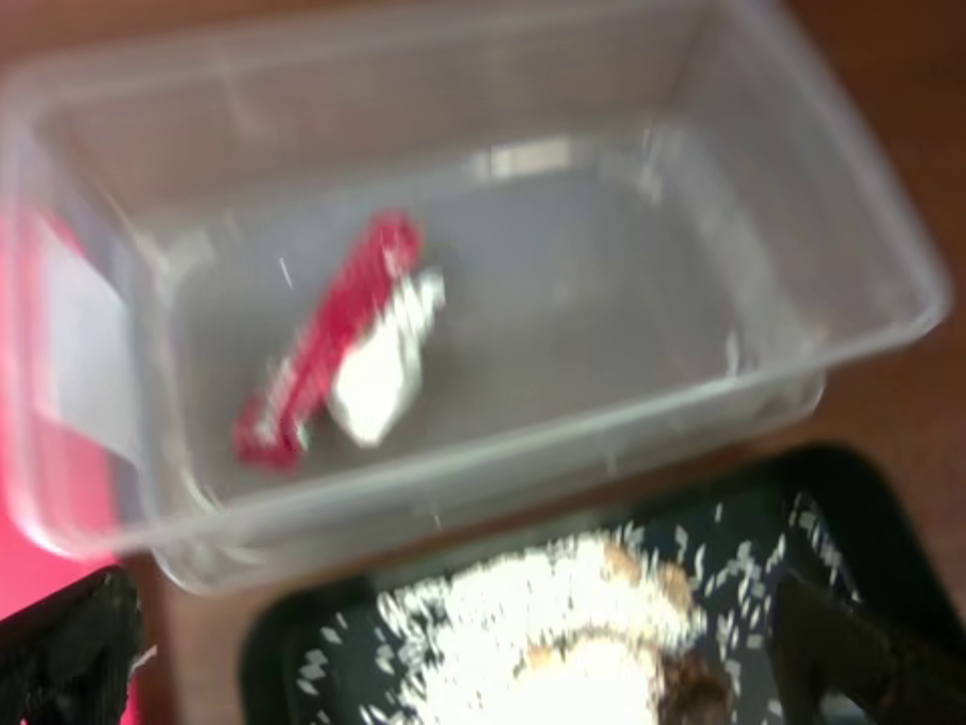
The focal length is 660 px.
* **axial distance tip to the black tray at <743, 506>:** 170 mm
* **the red wrapper at <278, 413> L-R distance from jaws:** left 70 mm
* **remaining fingertip advance to the red wrapper at <278, 413>:** 155 mm
